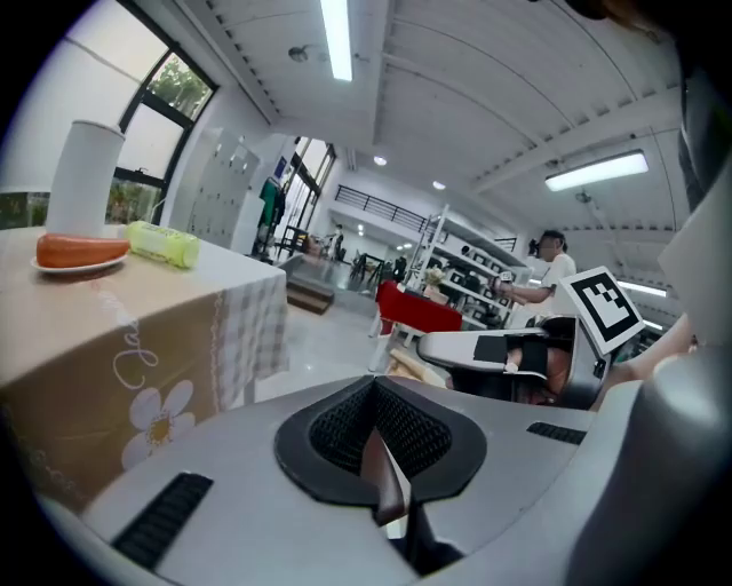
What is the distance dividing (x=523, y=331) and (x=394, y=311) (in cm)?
125.2

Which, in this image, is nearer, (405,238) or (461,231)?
(461,231)

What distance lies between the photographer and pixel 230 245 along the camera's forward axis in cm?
217.8

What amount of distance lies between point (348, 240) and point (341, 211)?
2.929ft

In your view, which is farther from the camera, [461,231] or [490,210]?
[490,210]

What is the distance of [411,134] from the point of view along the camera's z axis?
198.8 centimetres

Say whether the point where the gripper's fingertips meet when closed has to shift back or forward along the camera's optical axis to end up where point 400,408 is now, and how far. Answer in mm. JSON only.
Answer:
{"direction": "back", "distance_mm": 30}

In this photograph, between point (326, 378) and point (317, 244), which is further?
point (317, 244)

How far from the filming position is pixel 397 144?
2.33 meters

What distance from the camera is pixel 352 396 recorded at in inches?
3.37

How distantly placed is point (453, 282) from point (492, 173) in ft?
5.93

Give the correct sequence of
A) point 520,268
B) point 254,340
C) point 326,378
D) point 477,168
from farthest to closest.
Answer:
point 520,268, point 477,168, point 326,378, point 254,340

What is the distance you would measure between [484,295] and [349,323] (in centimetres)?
206.3

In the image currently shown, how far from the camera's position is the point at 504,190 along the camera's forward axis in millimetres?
2207

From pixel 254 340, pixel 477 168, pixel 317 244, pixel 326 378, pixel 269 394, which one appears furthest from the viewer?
pixel 317 244

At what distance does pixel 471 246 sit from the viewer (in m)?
2.34

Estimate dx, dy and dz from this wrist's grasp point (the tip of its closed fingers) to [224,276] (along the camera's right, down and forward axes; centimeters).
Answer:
(-30.1, -8.7, 17.7)

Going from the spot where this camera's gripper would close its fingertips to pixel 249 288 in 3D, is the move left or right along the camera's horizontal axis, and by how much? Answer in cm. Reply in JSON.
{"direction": "left", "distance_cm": 26.9}

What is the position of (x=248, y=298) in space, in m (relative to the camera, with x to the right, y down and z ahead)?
(-0.266, 0.011, 0.333)

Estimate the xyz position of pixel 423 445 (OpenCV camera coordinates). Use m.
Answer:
(0.025, 0.072, 0.064)

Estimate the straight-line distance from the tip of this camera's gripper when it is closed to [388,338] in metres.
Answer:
1.35

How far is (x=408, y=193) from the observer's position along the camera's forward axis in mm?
4645

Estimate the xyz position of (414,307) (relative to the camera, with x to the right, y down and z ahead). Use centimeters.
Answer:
(34.2, 11.1, 133.4)

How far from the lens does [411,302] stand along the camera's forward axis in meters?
1.33

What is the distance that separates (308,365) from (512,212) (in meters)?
4.06

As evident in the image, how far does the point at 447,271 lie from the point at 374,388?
103.22 inches

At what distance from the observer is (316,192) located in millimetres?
4580
